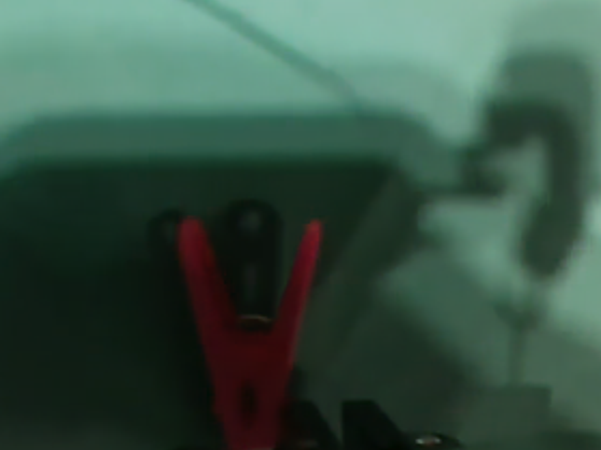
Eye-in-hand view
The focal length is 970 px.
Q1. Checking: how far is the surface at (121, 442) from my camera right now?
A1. Around 22.1 centimetres.

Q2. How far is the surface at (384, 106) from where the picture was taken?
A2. Around 21.8 centimetres.

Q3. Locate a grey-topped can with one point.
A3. There isn't a grey-topped can in this view.

